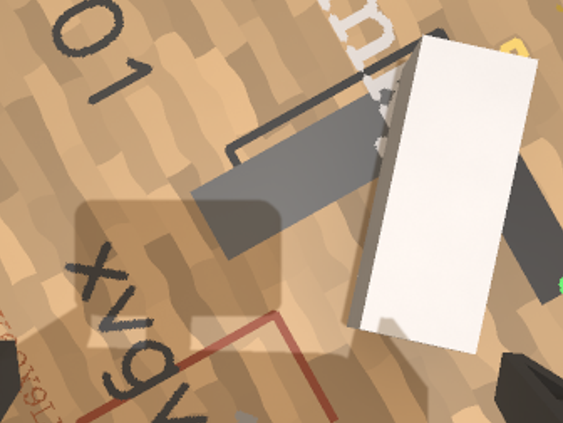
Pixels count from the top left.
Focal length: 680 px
fingertip line-up move for the block: 6.1 centimeters to the right / 1.1 centimeters up
depth at the block: 22.8 centimeters
the surface at (295, 81) forward offset from fingertips along the tool axis: 15.5 centimeters
Up/down (gripper camera) from the gripper axis to the surface at (295, 81): Up
the surface at (295, 81) L-R distance from jaws: 1.3 centimeters to the right
